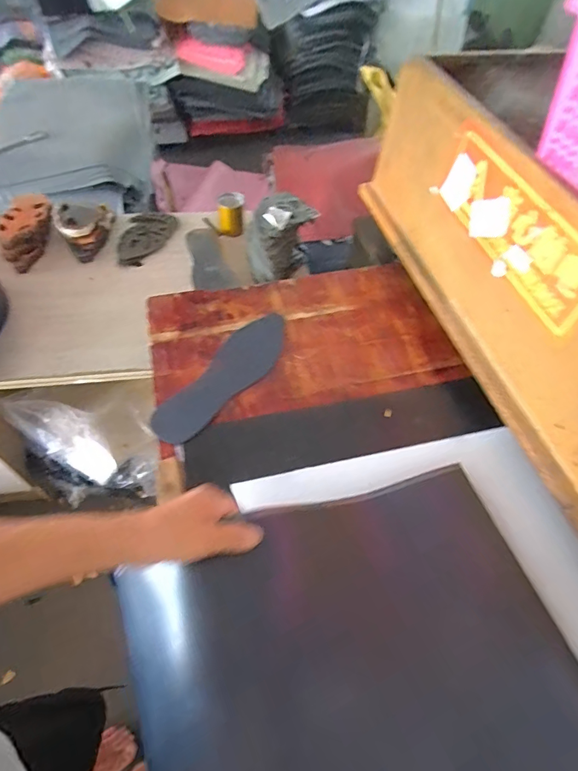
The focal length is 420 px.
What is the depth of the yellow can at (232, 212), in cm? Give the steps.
Endpoints: (232, 192), (230, 236)
Physical size ≈ 12.3 cm
Apparent size = sqrt((232 - 230)^2 + (236 - 192)^2) = 44 px
Depth = focal length * physical size / apparent size = 420 * 12.3 / 44 = 117.4 cm
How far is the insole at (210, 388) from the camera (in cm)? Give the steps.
Endpoints: (159, 440), (284, 318)
Physical size ≈ 30.4 cm
Apparent size = sqrt((284 - 159)^2 + (440 - 318)^2) = 175 px
Depth = focal length * physical size / apparent size = 420 * 30.4 / 175 = 73.0 cm
